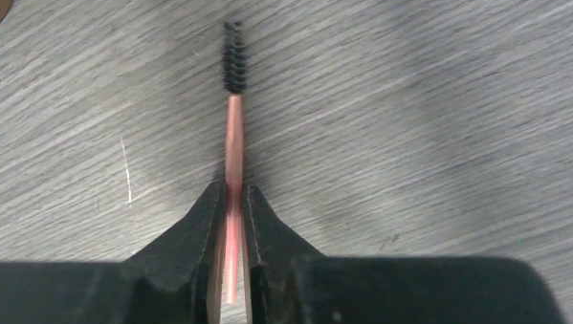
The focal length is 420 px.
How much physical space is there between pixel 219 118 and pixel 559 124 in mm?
109

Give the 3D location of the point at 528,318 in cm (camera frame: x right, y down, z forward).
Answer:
(1.8, 1.2, 3.4)

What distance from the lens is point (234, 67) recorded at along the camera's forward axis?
12.4cm

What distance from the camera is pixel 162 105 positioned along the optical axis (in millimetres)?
130

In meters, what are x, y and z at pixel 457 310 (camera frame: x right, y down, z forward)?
(0.013, 0.011, 0.034)

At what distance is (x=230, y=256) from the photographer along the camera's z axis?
0.528 feet

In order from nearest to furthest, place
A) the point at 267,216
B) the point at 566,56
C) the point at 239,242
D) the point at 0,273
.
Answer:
1. the point at 0,273
2. the point at 267,216
3. the point at 566,56
4. the point at 239,242

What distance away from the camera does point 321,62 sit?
0.126 m

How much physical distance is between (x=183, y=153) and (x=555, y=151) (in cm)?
12.4

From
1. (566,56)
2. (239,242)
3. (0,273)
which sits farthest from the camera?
(239,242)

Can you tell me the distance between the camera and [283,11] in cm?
11.7

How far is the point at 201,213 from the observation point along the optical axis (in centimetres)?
10.8

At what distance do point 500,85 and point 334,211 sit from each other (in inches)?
2.66

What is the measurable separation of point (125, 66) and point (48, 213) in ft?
0.233

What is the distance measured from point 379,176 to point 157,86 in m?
0.081

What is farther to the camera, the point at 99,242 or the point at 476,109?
the point at 99,242

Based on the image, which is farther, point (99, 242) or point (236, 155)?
point (99, 242)

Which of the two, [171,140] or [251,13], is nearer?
[251,13]

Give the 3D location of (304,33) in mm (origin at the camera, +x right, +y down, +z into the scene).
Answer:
(5, -38, 121)

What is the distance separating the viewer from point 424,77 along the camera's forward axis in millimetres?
130

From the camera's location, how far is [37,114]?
0.129 metres

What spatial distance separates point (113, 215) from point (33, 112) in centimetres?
4.8

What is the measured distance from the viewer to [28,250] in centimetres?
16.0
